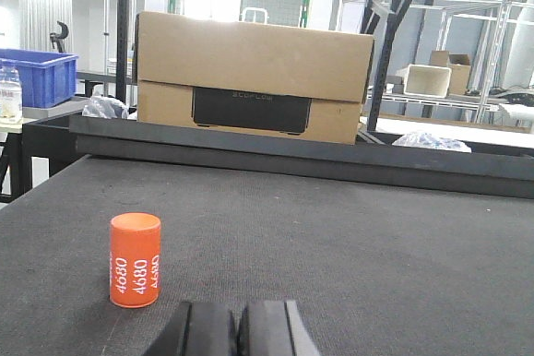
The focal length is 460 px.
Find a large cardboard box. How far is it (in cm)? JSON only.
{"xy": [254, 77], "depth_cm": 91.9}
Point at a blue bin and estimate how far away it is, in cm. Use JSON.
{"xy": [44, 83], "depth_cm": 154.5}
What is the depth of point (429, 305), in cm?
48.7
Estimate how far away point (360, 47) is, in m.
0.91
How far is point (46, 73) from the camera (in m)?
1.56
